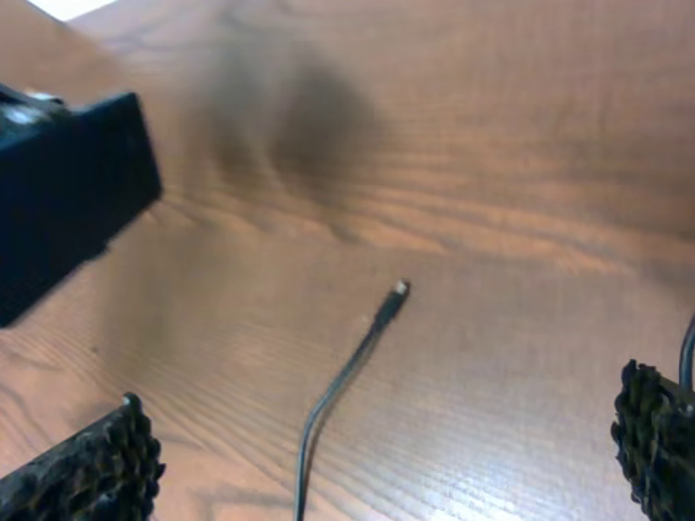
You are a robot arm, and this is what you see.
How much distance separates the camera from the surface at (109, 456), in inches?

3

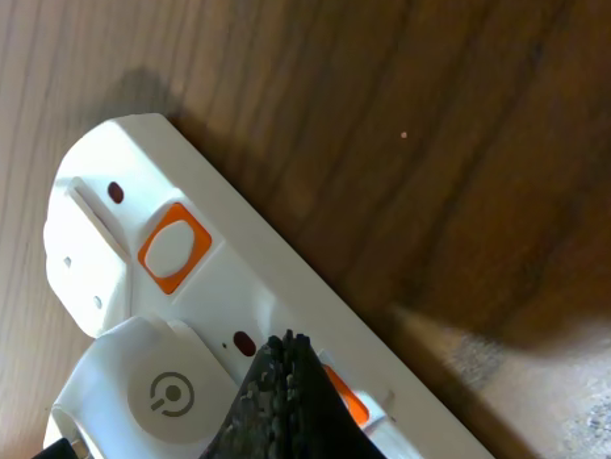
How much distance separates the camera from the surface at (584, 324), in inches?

3

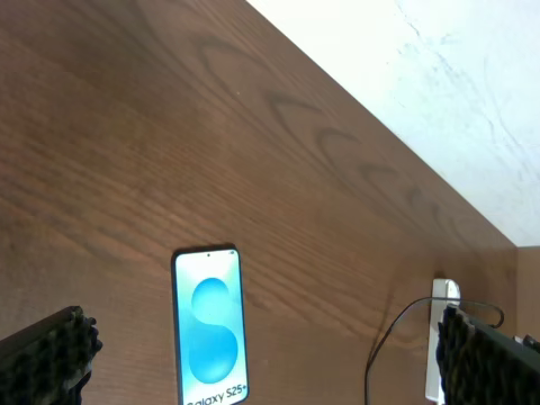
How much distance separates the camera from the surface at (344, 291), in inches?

20

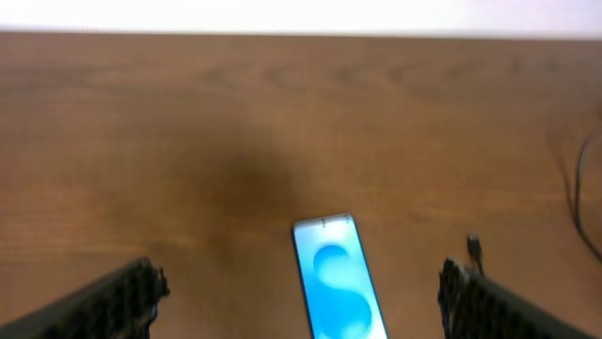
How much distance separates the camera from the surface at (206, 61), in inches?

18

